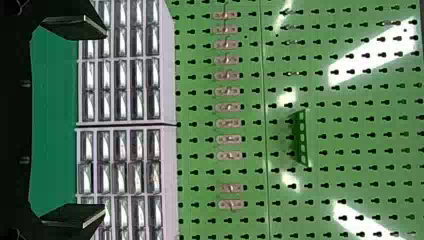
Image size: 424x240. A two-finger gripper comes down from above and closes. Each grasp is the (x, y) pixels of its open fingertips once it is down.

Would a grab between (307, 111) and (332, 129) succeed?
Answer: No

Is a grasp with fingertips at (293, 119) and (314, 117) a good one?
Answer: No

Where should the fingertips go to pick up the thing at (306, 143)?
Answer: [[293, 129], [317, 148]]

